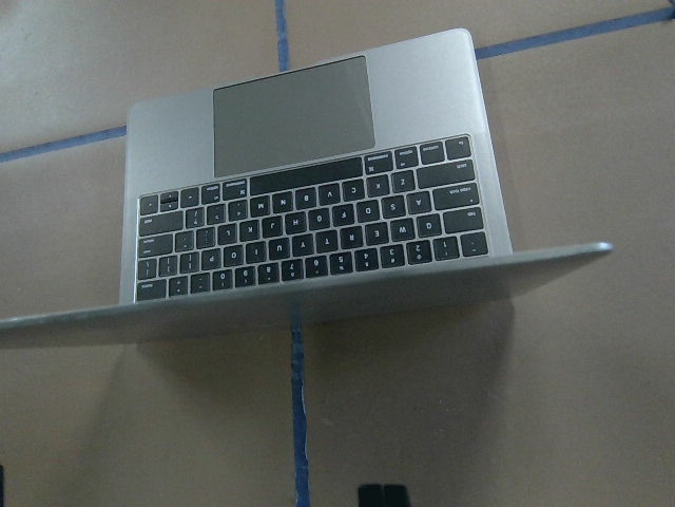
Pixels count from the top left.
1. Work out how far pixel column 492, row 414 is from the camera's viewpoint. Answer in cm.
Pixel column 492, row 414 sits about 31.6 cm away.
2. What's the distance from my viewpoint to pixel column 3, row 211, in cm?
46.3 cm or so.
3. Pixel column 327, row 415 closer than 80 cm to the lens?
Yes.
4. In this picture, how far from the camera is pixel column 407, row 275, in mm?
That's 188 mm.
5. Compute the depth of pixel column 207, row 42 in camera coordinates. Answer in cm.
Approximately 45.7 cm.
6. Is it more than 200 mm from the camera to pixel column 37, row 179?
Yes.
